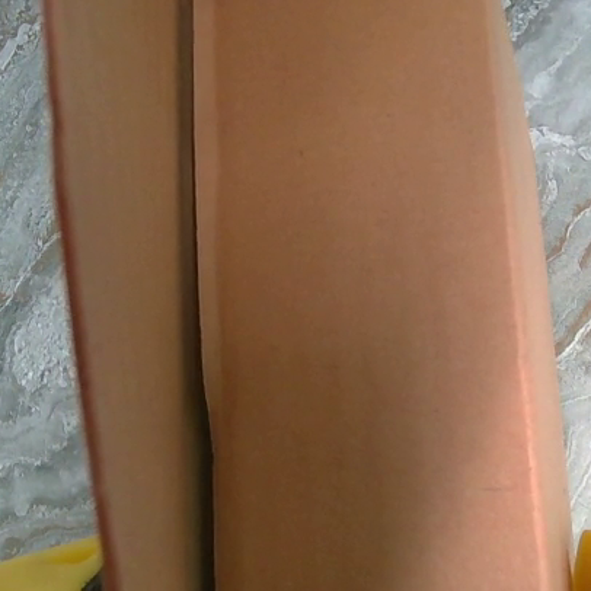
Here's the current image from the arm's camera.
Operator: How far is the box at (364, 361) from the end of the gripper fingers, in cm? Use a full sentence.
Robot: From the fingertips, the distance to the box at (364, 361) comes to 4.2 cm.
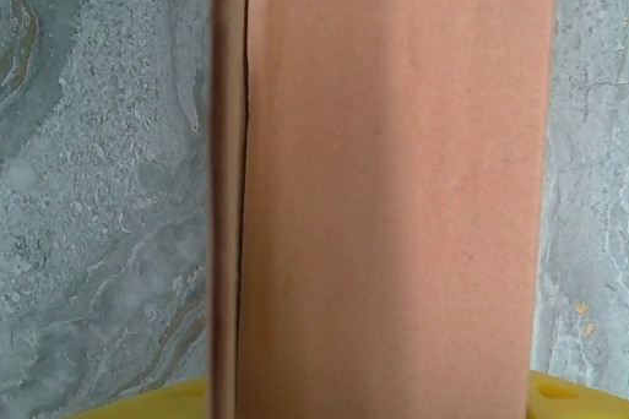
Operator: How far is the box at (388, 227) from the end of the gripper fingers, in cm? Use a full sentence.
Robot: From the fingertips, the distance to the box at (388, 227) comes to 4.8 cm.
